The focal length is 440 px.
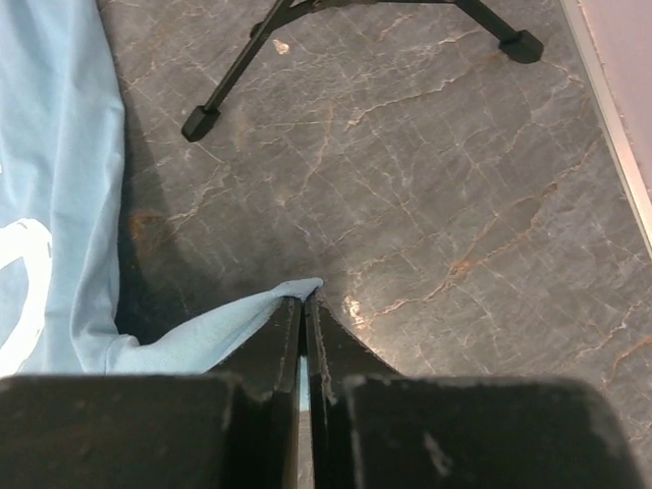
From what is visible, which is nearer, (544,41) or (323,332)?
(323,332)

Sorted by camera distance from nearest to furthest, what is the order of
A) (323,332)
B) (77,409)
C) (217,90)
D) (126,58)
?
(77,409)
(323,332)
(217,90)
(126,58)

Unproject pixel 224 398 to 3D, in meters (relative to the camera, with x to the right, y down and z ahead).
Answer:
(-0.008, 0.011, 0.032)

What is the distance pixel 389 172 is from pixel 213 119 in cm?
9.9

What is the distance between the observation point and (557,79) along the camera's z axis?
0.247 metres

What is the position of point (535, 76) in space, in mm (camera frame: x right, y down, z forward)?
(115, -93, 247)

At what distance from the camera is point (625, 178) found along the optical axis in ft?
0.814

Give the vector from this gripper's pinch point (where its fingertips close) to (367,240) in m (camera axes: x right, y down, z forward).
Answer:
(0.030, -0.019, 0.096)

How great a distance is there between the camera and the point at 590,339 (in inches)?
9.88

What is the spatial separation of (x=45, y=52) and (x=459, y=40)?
22.7 centimetres

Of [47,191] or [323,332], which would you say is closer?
[323,332]

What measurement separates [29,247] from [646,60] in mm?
351

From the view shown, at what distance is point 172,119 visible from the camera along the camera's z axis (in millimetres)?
241

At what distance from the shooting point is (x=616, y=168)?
0.248m

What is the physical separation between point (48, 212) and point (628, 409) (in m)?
0.341

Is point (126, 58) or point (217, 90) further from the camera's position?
point (126, 58)

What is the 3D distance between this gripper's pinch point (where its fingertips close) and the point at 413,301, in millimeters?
113

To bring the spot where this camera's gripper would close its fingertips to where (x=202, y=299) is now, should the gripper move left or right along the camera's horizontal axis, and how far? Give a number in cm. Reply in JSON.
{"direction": "left", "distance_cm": 6.1}

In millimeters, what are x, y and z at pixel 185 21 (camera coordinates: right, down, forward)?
(-78, -123, 240)

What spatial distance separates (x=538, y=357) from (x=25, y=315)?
28.7 cm

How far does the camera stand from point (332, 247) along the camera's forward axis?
24.5cm

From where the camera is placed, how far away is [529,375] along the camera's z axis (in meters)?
0.250

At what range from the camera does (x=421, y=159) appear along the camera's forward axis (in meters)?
0.246

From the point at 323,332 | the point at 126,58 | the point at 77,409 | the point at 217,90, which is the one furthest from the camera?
the point at 126,58

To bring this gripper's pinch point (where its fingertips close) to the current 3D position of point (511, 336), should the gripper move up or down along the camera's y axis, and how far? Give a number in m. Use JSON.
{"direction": "down", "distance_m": 0.034}

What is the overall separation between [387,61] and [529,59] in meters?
0.077

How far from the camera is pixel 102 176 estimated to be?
0.231 m
